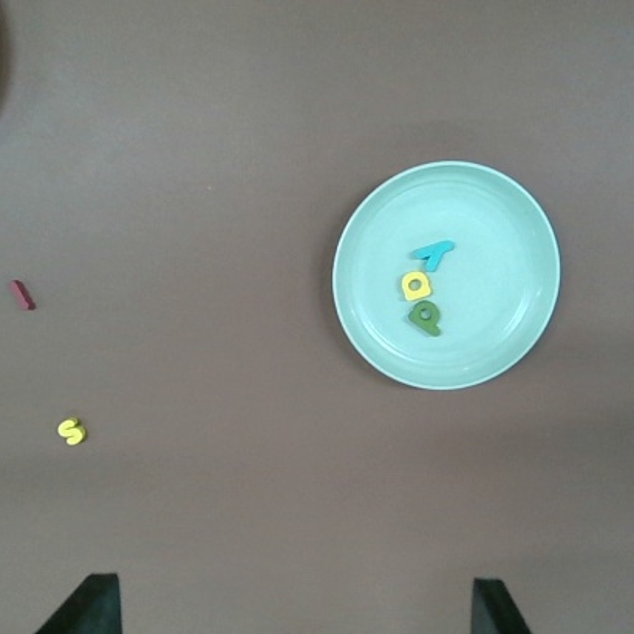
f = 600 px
teleop here, will the blue plate fit between the pads at 0.4 m open? True or false? -> true
What's the distance to the blue plate from the camera position, in metres? No need to be exact. -> 0.54
